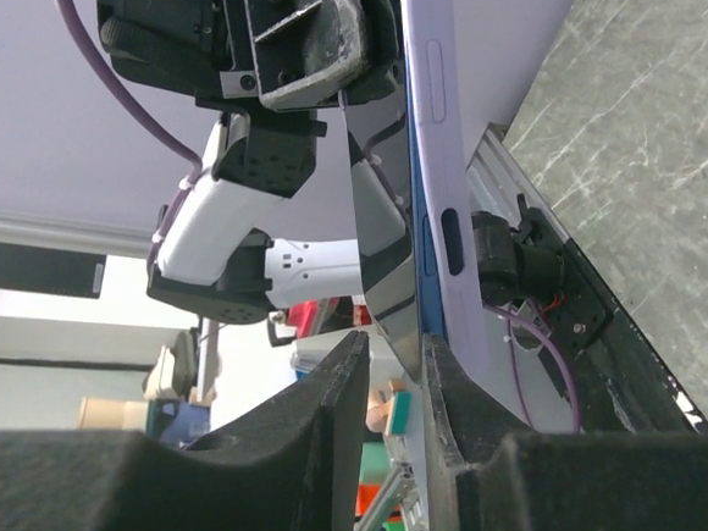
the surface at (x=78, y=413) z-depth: 3.01 m
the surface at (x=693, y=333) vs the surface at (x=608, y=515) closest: the surface at (x=608, y=515)
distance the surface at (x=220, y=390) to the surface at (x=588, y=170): 2.73 m
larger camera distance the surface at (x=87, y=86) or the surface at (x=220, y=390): the surface at (x=220, y=390)
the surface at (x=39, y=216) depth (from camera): 0.78 m
